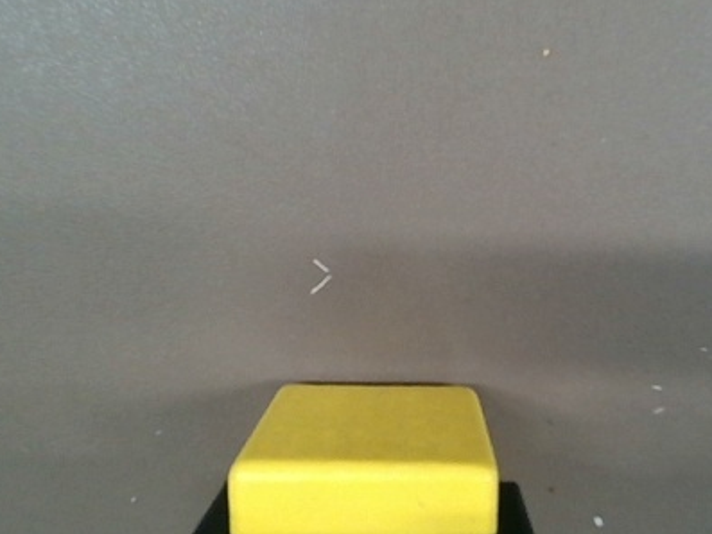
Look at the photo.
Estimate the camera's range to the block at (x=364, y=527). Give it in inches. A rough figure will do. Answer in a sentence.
In camera coordinates, the block at (x=364, y=527) has a depth of 5 inches.
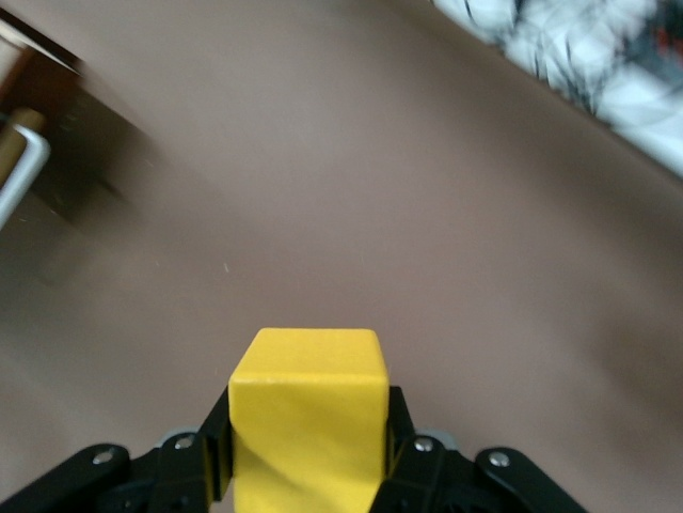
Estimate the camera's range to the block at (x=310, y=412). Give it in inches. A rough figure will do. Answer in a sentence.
In camera coordinates, the block at (x=310, y=412) has a depth of 5 inches.
